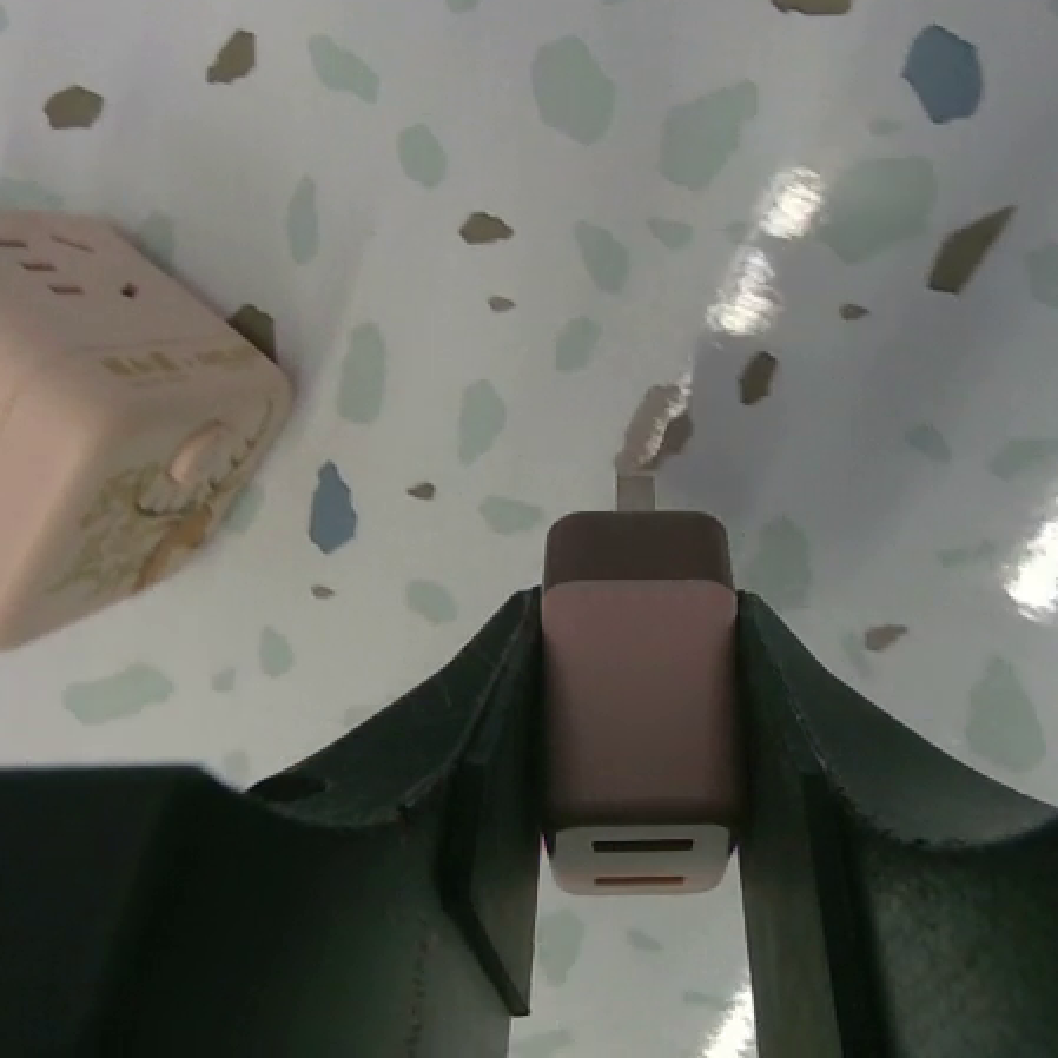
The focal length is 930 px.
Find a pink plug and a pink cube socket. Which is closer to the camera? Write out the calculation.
Pink plug: at (632, 731), depth ≈ 11.8 cm
Pink cube socket: at (55, 432), depth ≈ 14.1 cm
Compare the depths: 11.8 < 14.1
Closer to the camera: pink plug
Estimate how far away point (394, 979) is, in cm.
6.3
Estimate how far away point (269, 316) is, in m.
0.190
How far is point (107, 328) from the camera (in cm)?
15.5
